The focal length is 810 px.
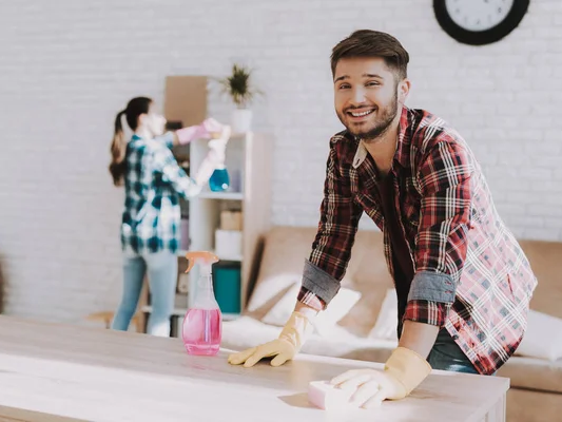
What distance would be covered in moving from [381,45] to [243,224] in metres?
2.81

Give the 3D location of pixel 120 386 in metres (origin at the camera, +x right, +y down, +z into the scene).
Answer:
(-0.35, 0.39, 1.78)

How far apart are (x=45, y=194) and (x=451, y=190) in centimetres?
421

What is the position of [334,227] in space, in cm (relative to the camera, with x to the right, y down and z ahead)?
(14, 4, 218)

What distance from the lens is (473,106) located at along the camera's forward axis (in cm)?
445

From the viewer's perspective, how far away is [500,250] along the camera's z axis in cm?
212

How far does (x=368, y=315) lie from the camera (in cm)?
425

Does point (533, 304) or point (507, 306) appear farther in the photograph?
point (533, 304)

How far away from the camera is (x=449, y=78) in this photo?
4.49m

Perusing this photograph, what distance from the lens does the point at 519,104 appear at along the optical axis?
4356 mm

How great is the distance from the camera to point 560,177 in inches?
169

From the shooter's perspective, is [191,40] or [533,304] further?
[191,40]

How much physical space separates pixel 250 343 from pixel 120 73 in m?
2.18

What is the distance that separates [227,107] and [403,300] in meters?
3.02

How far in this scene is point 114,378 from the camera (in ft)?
6.08

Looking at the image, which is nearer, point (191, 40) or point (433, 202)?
point (433, 202)

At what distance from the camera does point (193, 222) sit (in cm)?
469

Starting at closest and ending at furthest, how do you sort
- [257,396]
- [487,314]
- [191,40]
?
1. [257,396]
2. [487,314]
3. [191,40]

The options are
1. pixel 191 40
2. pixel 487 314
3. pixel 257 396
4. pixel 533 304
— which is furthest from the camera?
pixel 191 40

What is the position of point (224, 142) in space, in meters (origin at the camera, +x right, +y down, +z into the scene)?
(-0.32, -0.38, 4.60)

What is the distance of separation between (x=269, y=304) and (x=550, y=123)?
1780 millimetres

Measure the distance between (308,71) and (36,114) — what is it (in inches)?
77.8

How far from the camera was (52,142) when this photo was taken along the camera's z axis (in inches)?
217
